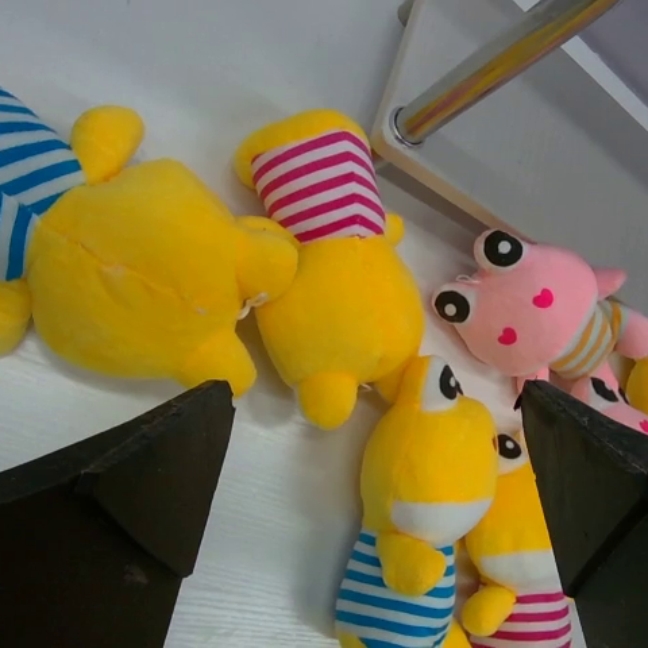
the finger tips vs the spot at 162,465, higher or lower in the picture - higher
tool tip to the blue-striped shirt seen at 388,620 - 0.220 m
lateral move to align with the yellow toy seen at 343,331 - 0.024 m to the left
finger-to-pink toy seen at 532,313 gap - 0.261 m
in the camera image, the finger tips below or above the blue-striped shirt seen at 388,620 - above
